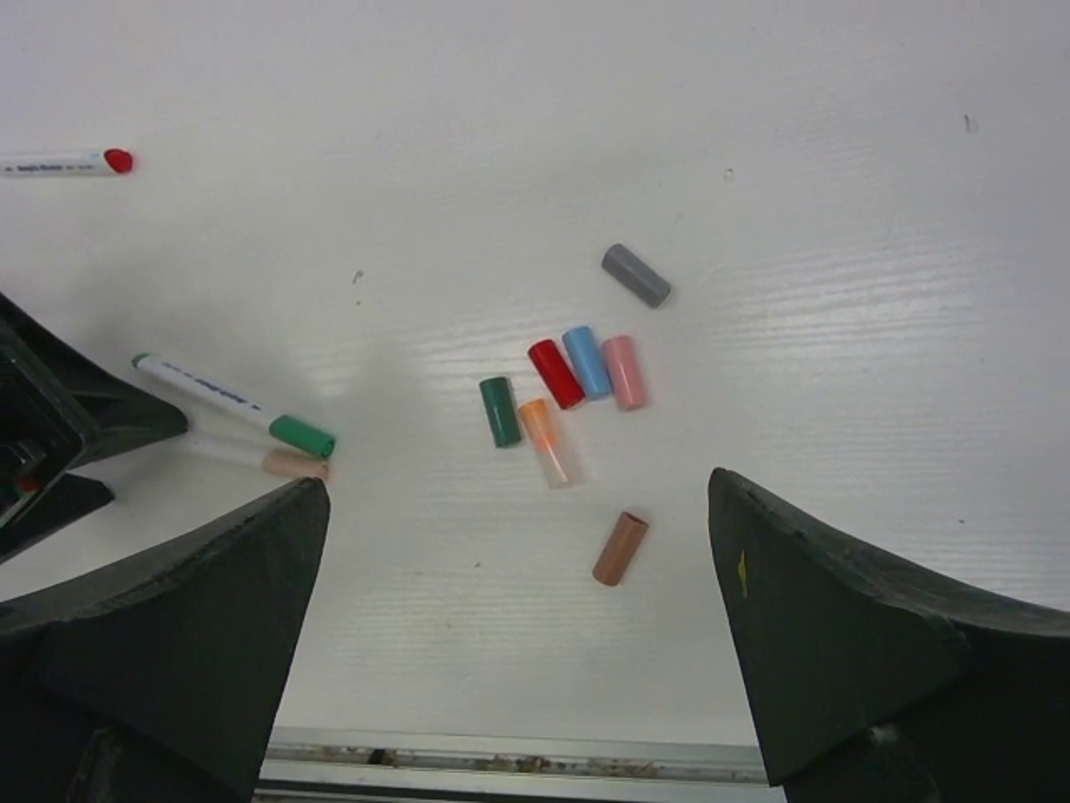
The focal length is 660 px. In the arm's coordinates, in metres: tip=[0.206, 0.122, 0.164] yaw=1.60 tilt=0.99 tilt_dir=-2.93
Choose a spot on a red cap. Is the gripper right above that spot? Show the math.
Red cap: at (552, 367)
Where the gripper would land: (616, 478)
Error right in the image ≈ -0.025 m
Error up in the image ≈ 0.049 m
Image right, in the arm's axes = (cos(yaw), sin(yaw)) = (cos(1.60), sin(1.60)) = (-0.029, 1.000)
Image up, in the arm's axes = (-sin(yaw), cos(yaw)) = (-1.000, -0.029)
Move = error right × image right + error up × image up = -0.025 × (-0.029, 1.000) + 0.049 × (-1.000, -0.029) = (-0.048, -0.026) m
New position = tip + move = (0.206, 0.122) + (-0.048, -0.026) = (0.158, 0.096) m
Length of the move = √((-0.048)² + (-0.026)²) = 0.055 m
Lined up (within 0.02 m)? 0.055 ≥ 0.02, so no
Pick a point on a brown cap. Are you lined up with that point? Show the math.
Brown cap: at (629, 531)
Where the gripper would land: (616, 478)
Error right in the image ≈ 0.005 m
Error up in the image ≈ -0.022 m
Image right, in the arm's axes = (cos(yaw), sin(yaw)) = (cos(1.60), sin(1.60)) = (-0.029, 1.000)
Image up, in the arm's axes = (-sin(yaw), cos(yaw)) = (-1.000, -0.029)
Move = error right × image right + error up × image up = 0.005 × (-0.029, 1.000) + (-0.022) × (-1.000, -0.029) = (0.022, 0.006) m
New position = tip + move = (0.206, 0.122) + (0.022, 0.006) = (0.228, 0.128) m
Length of the move = √(0.022² + 0.006²) = 0.023 m
Lined up (within 0.02 m)? 0.023 ≥ 0.02, so no
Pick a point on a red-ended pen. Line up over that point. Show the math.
Red-ended pen: at (112, 159)
Where the gripper would land: (616, 478)
Error right in the image ≈ -0.264 m
Error up in the image ≈ 0.173 m
Image right, in the arm's axes = (cos(yaw), sin(yaw)) = (cos(1.60), sin(1.60)) = (-0.029, 1.000)
Image up, in the arm's axes = (-sin(yaw), cos(yaw)) = (-1.000, -0.029)
Move = error right × image right + error up × image up = -0.264 × (-0.029, 1.000) + 0.173 × (-1.000, -0.029) = (-0.165, -0.269) m
New position = tip + move = (0.206, 0.122) + (-0.165, -0.269) = (0.041, -0.147) m
Length of the move = √((-0.165)² + (-0.269)²) = 0.316 m
Lined up before the move (within 0.02 m)? 0.316 ≥ 0.02, so no
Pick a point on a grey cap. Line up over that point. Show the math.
Grey cap: at (622, 263)
Where the gripper would land: (616, 478)
Error right in the image ≈ 0.007 m
Error up in the image ≈ 0.091 m
Image right, in the arm's axes = (cos(yaw), sin(yaw)) = (cos(1.60), sin(1.60)) = (-0.029, 1.000)
Image up, in the arm's axes = (-sin(yaw), cos(yaw)) = (-1.000, -0.029)
Move = error right × image right + error up × image up = 0.007 × (-0.029, 1.000) + 0.091 × (-1.000, -0.029) = (-0.091, 0.004) m
New position = tip + move = (0.206, 0.122) + (-0.091, 0.004) = (0.115, 0.126) m
Length of the move = √((-0.091)² + 0.004²) = 0.091 m
Lined up before the move (within 0.02 m)? 0.091 ≥ 0.02, so no
